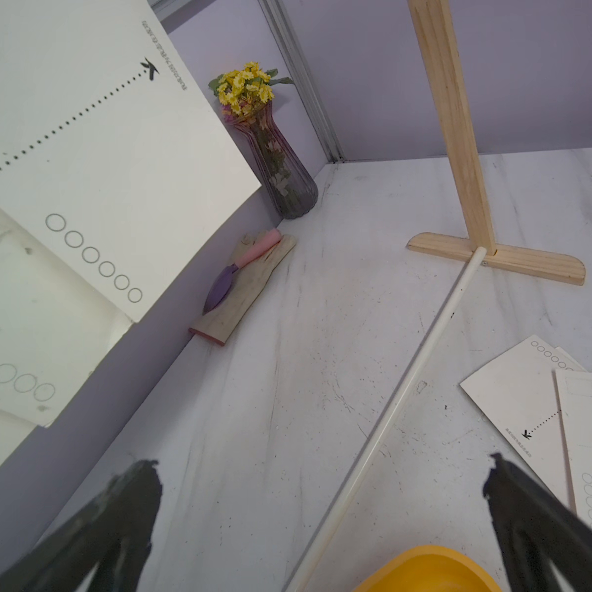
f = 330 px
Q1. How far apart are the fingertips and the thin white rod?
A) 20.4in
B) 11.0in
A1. B)

